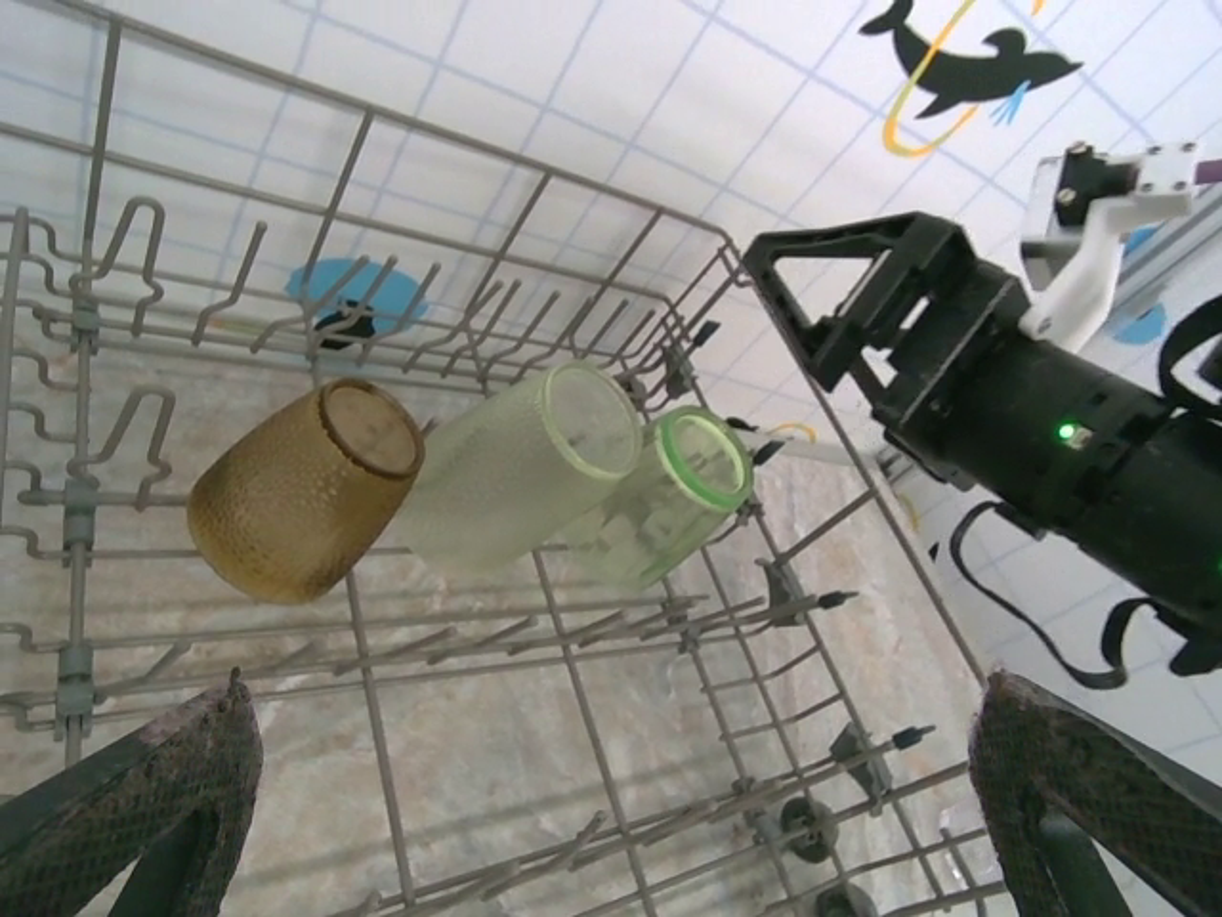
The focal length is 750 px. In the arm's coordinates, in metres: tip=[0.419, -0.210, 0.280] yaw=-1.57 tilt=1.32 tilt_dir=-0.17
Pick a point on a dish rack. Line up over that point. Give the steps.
Dish rack: pixel (193, 342)
Going straight down, the gripper lands: below the picture
Gap right in the picture ~ -0.115 m
Gap up in the picture ~ 0.294 m
Picture right, in the arm's axes = (cos(yaw), sin(yaw)) = (cos(-1.57), sin(-1.57)) = (0.001, -1.000)
Picture up, in the arm's axes = (-sin(yaw), cos(yaw)) = (1.000, 0.001)
Move = gap right * picture right + gap up * picture up = -0.115 * (0.001, -1.000) + 0.294 * (1.000, 0.001) = (0.294, 0.115) m
Target = tip + move = (0.419, -0.210) + (0.294, 0.115) = (0.713, -0.095) m
Length of the move = sqrt(0.294**2 + 0.115**2) = 0.316 m
Lined up before the move (within 0.02 m)? 0.316 >= 0.02, so no
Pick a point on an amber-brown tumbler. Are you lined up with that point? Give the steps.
Amber-brown tumbler: pixel (298, 497)
Going straight down, the gripper lands: below the picture
Gap right in the picture ~ -0.038 m
Gap up in the picture ~ 0.147 m
Picture right, in the arm's axes = (cos(yaw), sin(yaw)) = (cos(-1.57), sin(-1.57)) = (0.001, -1.000)
Picture up, in the arm's axes = (-sin(yaw), cos(yaw)) = (1.000, 0.001)
Move = gap right * picture right + gap up * picture up = -0.038 * (0.001, -1.000) + 0.147 * (1.000, 0.001) = (0.147, 0.038) m
Target = tip + move = (0.419, -0.210) + (0.147, 0.038) = (0.566, -0.172) m
Length of the move = sqrt(0.147**2 + 0.038**2) = 0.152 m
Lined up (within 0.02 m)? 0.152 >= 0.02, so no
